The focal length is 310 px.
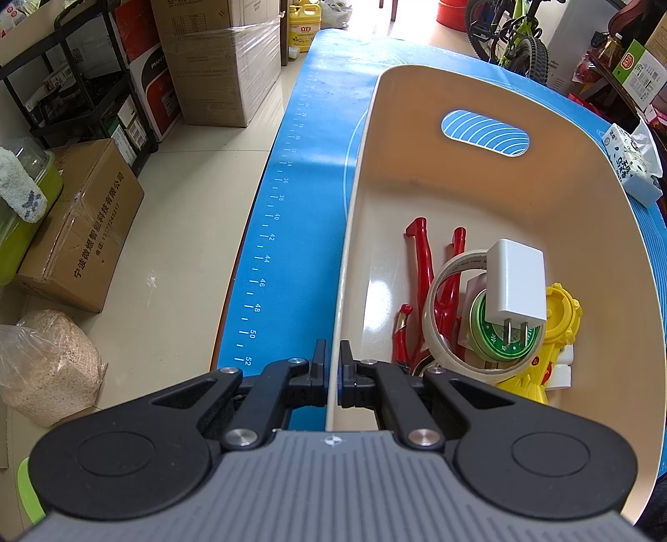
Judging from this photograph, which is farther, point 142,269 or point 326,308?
point 142,269

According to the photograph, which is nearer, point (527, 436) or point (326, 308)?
point (527, 436)

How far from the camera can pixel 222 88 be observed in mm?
775

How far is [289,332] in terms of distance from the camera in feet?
0.72

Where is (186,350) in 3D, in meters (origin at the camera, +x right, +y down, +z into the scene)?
(-0.338, 0.176, 0.631)

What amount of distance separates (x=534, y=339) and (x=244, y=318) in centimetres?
19.6

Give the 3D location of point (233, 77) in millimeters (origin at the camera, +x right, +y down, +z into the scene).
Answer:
(-296, -565, 738)

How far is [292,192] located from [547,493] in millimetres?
269

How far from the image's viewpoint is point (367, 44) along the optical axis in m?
0.40

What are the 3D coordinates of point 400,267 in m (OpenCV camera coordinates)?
(0.050, -0.004, 0.240)

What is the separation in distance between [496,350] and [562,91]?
1.62 meters

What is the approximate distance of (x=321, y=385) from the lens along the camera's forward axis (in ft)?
0.30

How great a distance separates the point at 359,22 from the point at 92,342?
6.418 ft

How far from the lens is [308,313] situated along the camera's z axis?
0.23 m

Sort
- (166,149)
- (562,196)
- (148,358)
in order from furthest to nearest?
(166,149)
(148,358)
(562,196)

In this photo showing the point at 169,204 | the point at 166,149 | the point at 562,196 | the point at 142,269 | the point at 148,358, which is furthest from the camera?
the point at 166,149

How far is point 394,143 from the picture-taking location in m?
0.23

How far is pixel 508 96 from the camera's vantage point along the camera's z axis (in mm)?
181

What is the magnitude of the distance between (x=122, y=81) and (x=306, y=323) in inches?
34.47

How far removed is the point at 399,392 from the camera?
0.08m

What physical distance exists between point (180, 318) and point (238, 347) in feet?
1.76

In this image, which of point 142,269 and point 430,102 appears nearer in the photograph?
point 430,102

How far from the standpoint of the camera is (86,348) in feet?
1.79
